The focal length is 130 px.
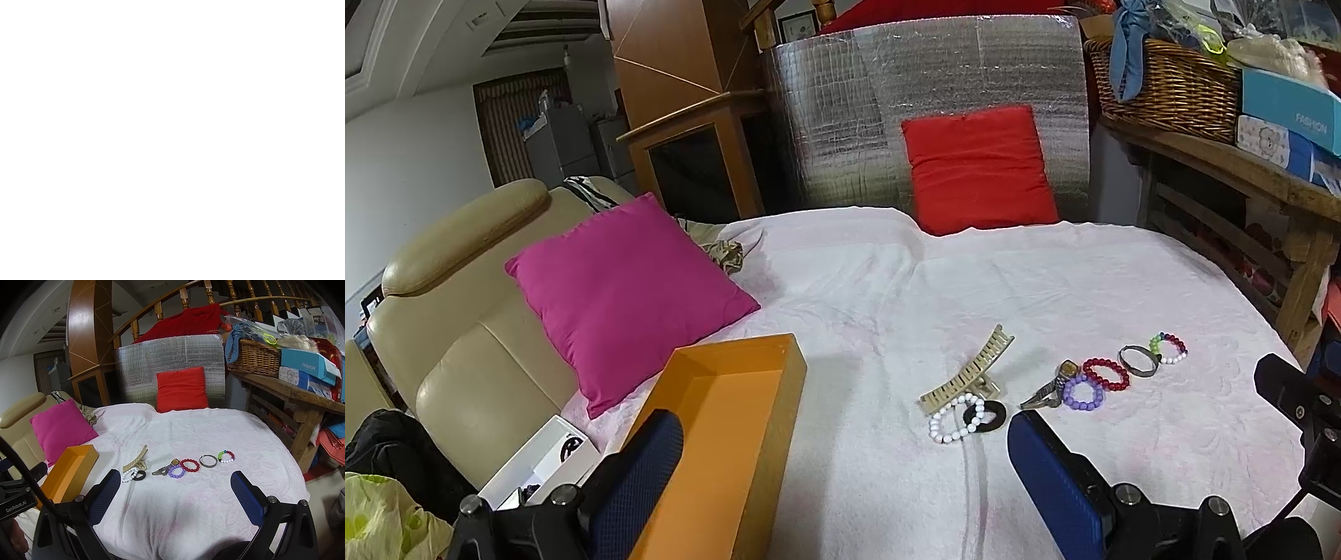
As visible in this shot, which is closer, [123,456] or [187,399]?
[123,456]

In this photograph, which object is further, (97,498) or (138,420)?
(138,420)

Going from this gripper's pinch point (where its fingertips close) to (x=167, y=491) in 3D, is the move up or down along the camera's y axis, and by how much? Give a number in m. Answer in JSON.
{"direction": "down", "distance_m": 0.135}

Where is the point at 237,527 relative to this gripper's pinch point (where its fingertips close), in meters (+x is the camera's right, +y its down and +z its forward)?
(0.146, 0.190, 0.093)

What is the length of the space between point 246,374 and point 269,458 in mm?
562

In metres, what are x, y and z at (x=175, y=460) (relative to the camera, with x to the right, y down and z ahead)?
(0.002, 0.100, 0.447)

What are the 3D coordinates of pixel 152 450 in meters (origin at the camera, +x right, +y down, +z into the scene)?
(-0.089, 0.078, 0.520)

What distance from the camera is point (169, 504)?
0.312 metres

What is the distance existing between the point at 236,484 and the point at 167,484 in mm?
305

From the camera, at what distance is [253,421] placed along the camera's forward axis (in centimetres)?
64.8

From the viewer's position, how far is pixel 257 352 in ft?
1.817

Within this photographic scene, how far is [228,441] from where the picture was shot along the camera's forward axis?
20.41 inches

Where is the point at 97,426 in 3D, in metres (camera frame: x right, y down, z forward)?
(-0.545, -0.033, 0.818)

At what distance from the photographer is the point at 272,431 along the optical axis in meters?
0.550

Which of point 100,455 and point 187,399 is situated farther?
point 187,399

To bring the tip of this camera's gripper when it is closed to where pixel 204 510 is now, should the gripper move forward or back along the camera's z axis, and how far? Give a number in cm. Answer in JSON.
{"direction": "forward", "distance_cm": 15.3}

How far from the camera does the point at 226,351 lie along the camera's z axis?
0.638 metres

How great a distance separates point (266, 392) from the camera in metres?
0.860

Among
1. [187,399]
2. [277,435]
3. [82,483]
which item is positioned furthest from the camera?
[187,399]

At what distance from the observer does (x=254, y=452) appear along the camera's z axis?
1.440 feet

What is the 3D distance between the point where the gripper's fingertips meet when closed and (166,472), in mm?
301

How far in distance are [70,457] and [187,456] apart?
57.9 cm

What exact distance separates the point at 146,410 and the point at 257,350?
809mm

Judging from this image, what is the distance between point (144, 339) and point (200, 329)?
504 millimetres

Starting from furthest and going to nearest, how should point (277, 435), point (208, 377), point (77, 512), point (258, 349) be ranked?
point (208, 377)
point (277, 435)
point (258, 349)
point (77, 512)

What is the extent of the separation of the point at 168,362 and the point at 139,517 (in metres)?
1.141

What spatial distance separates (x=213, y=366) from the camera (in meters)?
1.014
